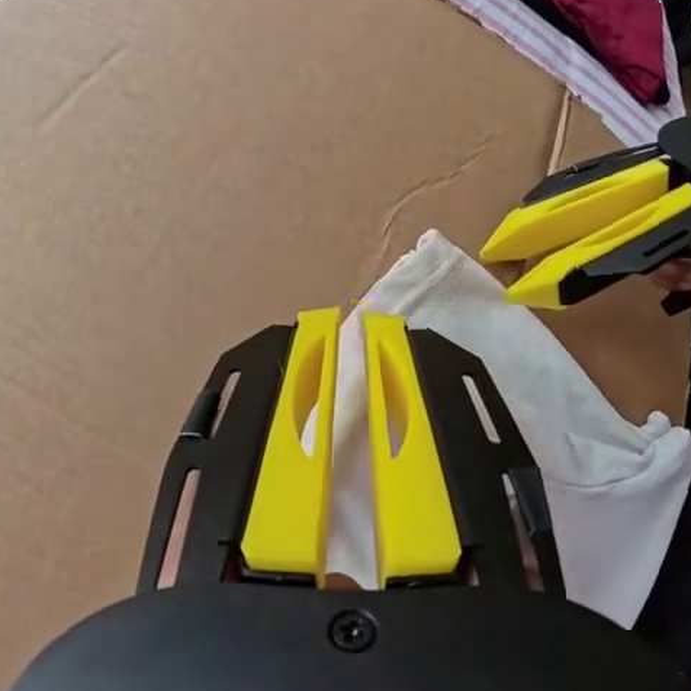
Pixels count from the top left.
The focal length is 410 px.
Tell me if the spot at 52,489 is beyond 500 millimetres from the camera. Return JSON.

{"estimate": false}

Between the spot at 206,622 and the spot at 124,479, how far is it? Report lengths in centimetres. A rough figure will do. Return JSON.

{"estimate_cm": 25}

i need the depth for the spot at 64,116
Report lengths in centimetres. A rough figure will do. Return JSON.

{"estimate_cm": 26}

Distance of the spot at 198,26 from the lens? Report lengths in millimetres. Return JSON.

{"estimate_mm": 297}

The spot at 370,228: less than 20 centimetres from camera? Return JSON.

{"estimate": false}

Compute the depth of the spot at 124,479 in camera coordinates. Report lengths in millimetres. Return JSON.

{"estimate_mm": 255}

